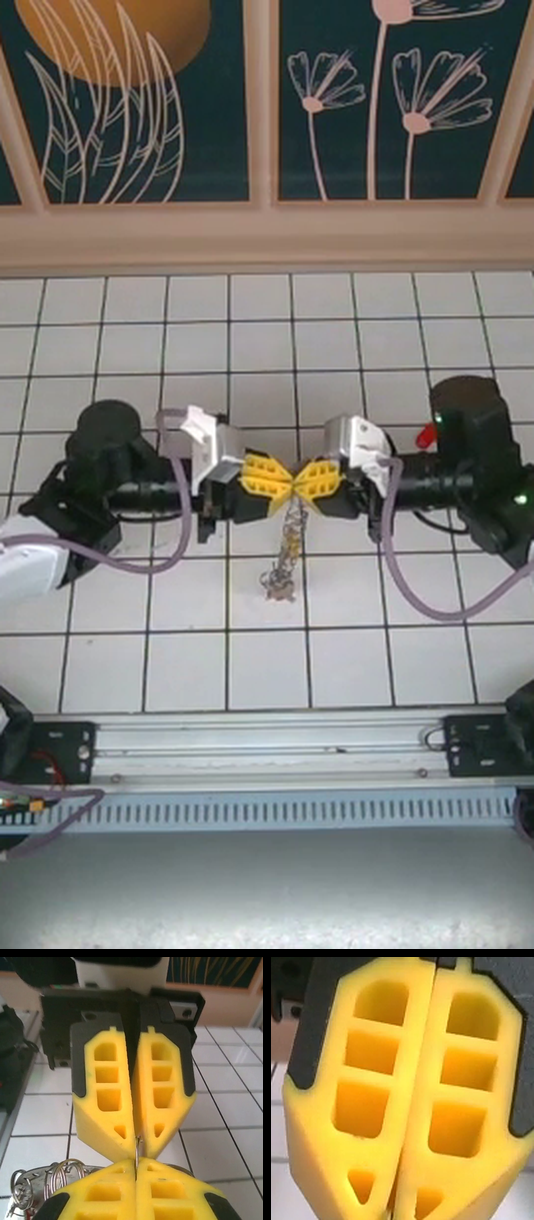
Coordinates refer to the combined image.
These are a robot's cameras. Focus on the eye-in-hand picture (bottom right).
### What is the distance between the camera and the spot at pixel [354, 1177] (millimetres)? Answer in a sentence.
From the lens, the spot at pixel [354, 1177] is about 94 millimetres away.

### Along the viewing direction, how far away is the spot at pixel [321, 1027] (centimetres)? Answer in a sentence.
In camera coordinates, the spot at pixel [321, 1027] has a depth of 10.2 centimetres.

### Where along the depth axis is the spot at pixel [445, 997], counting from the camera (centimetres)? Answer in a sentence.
From where the picture was taken, the spot at pixel [445, 997] is about 10.7 centimetres away.

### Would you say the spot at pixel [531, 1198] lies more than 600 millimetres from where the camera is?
No.

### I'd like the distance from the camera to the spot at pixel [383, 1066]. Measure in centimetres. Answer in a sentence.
The distance between the lens and the spot at pixel [383, 1066] is 10.6 centimetres.

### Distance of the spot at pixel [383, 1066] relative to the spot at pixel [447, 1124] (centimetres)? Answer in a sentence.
A string stretched from the spot at pixel [447, 1124] to the spot at pixel [383, 1066] would measure 1.8 centimetres.

